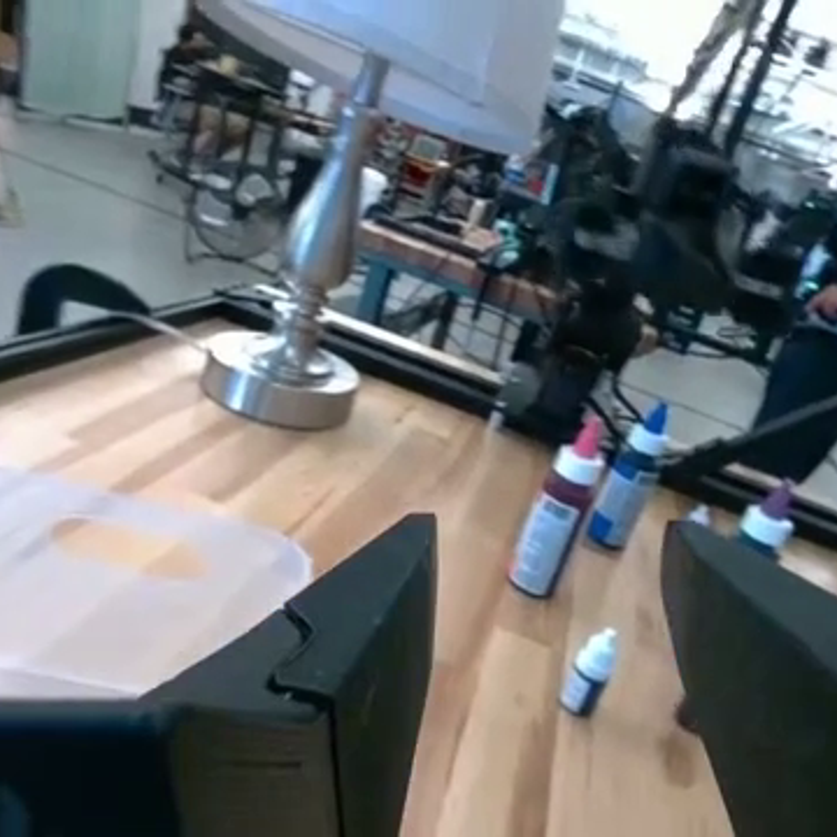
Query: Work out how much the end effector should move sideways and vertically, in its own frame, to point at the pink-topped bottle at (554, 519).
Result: right 2.5cm; down 16.0cm
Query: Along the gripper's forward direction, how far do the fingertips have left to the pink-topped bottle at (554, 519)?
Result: 32.8cm
